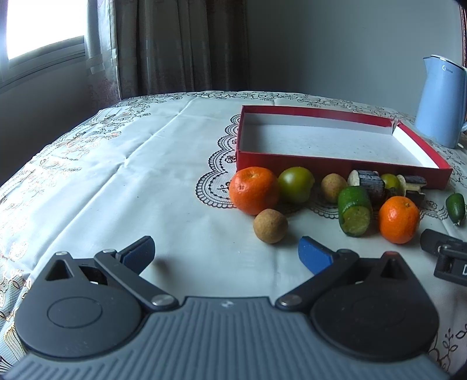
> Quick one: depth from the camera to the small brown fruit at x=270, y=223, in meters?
~0.155 meters
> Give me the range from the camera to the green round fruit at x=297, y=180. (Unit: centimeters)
~18.6 centimeters
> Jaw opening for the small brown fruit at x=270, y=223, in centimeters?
~2.5 centimeters
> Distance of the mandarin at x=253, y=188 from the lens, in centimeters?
~17.6 centimeters
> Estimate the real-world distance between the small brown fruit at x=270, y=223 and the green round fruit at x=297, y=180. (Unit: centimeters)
~5.5 centimeters
